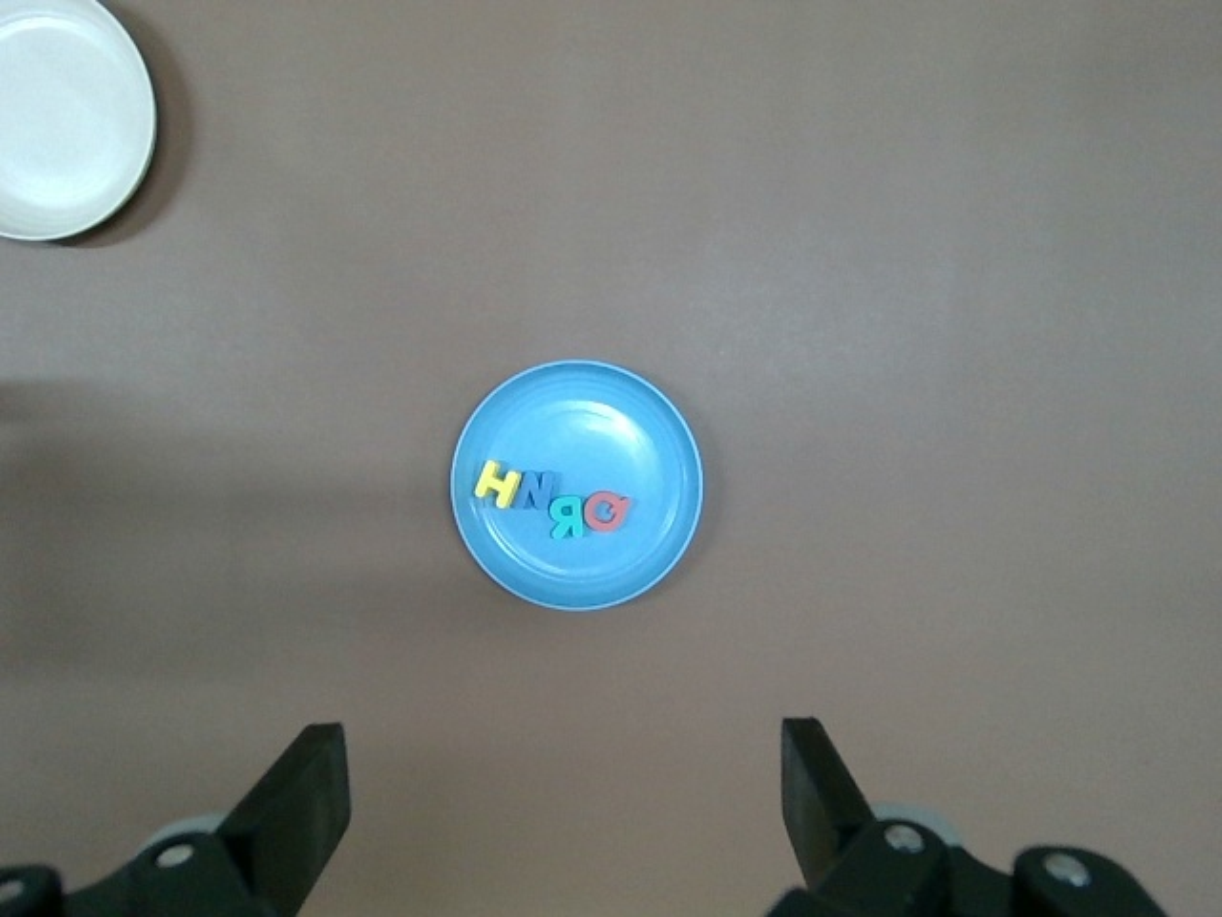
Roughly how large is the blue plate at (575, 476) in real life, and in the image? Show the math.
Actual size ≈ 19.8 cm
Opposite edges: (451, 486), (701, 486)
Size in pixels = 701 - 451 = 250 px
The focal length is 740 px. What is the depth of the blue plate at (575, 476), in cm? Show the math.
Distance from the camera = focal length * actual size / size in pixels = 740 * 19.8 / 250 = 58.6 cm
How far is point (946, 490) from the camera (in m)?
0.60
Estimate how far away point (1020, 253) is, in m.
0.58
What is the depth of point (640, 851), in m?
0.63
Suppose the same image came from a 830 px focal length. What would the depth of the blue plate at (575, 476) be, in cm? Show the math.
Distance from the camera = focal length * actual size / size in pixels = 830 * 19.8 / 250 = 65.7 cm
